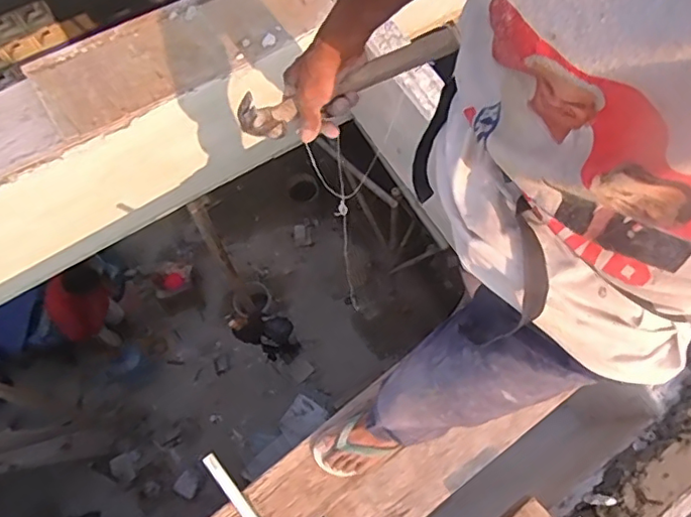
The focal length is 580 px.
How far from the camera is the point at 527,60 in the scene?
11.56 inches

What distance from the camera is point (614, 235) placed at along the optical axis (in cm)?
35.6

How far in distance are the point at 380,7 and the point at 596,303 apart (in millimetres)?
357

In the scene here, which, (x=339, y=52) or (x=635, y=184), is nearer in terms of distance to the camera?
(x=635, y=184)

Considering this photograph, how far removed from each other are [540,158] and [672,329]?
0.222 metres

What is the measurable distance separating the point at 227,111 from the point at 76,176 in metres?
0.483

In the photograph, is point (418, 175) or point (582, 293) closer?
point (582, 293)

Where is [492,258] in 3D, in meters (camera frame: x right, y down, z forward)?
(0.127, 0.000, 0.488)

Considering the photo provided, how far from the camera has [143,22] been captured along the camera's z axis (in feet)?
5.792

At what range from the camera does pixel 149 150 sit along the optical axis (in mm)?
1853

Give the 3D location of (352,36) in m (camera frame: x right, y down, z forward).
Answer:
(0.008, -0.250, 0.644)

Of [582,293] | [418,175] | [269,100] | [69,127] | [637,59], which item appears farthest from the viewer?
[269,100]

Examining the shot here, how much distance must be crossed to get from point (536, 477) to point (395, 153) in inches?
53.49

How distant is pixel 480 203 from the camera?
0.484 m

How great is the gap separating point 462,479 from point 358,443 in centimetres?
26.1

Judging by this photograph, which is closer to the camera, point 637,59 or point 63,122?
point 637,59

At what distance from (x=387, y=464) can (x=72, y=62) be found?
1405 mm

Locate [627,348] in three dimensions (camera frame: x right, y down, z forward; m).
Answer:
(0.247, 0.078, 0.489)

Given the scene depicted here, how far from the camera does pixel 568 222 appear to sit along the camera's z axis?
378 millimetres

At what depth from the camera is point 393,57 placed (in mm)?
676

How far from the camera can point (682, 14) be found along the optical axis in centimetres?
20.0

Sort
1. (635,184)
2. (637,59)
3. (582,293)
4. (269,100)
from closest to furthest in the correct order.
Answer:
(637,59)
(635,184)
(582,293)
(269,100)

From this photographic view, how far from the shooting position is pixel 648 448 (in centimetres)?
132.1
